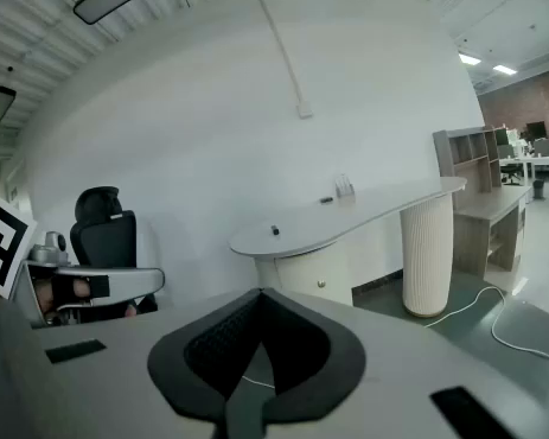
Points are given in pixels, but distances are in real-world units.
**How far does the spot at pixel (304,292) sit from the spot at pixel (222,161)?**
83.8 centimetres.

**What's nearer the camera in this picture, the spot at pixel (304,292) or the spot at pixel (312,96)?**
The spot at pixel (304,292).

**What's the camera-distance offset of the spot at pixel (404,74) beyond the spot at pixel (293,262)?**
34.3 centimetres.

**Looking at this photo, is the spot at pixel (419,189) or the spot at pixel (154,173) farther from where the picture was taken?**
The spot at pixel (154,173).

